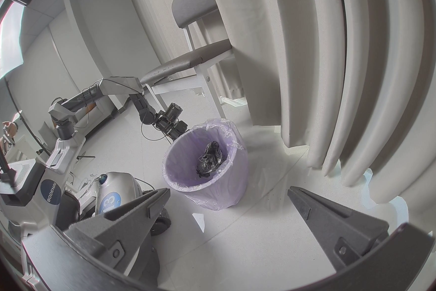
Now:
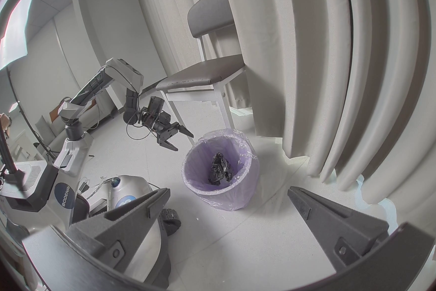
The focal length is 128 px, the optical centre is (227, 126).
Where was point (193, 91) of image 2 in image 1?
[177, 79]
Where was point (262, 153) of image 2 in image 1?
[261, 144]
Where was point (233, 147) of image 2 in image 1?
[220, 137]
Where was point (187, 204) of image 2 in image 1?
[179, 201]
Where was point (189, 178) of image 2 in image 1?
[170, 172]
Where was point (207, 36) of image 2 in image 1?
[195, 24]
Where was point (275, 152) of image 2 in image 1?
[274, 142]
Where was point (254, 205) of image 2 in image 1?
[249, 202]
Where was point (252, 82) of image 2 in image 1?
[241, 65]
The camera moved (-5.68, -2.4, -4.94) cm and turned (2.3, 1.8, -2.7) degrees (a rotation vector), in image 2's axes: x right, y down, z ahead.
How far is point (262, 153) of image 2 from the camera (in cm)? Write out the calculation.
In image 1: (261, 144)
Lens distortion: small
Without the rotation = (261, 144) rotated by (-2.3, -1.8, 2.7) degrees = (256, 151)
Parallax in x = 256 - 262 = -6 px, too small to triangulate
Estimated depth: about 65.1 cm
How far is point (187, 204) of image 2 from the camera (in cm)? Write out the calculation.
In image 1: (179, 201)
Lens distortion: too large to triangulate
Estimated depth: about 51.9 cm
